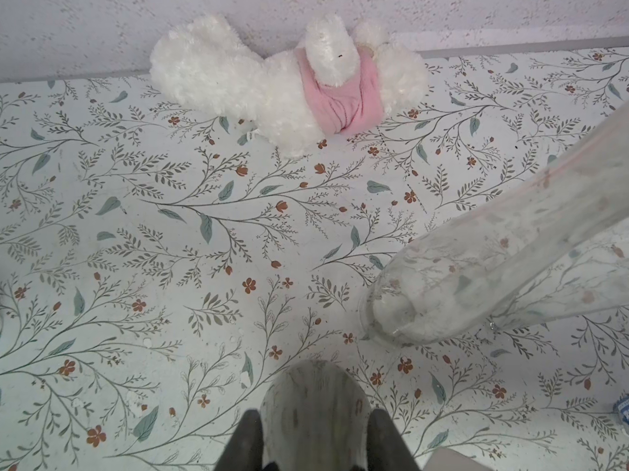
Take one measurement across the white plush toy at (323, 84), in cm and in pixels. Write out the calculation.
Physical span ≈ 30.5 cm
Edge pixels: (155, 86), (427, 84)
Apparent span = √((427 - 155)² + (86 - 84)²) = 272 px
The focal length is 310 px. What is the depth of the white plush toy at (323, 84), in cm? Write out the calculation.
Distance from the camera = focal length × physical span / apparent span = 310 × 30.5 / 272 = 34.8 cm
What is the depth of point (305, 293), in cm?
36.4
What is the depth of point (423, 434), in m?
0.32
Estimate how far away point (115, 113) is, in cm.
43.7
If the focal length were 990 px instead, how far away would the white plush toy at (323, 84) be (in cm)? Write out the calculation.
Distance from the camera = focal length × physical span / apparent span = 990 × 30.5 / 272 = 111.0 cm
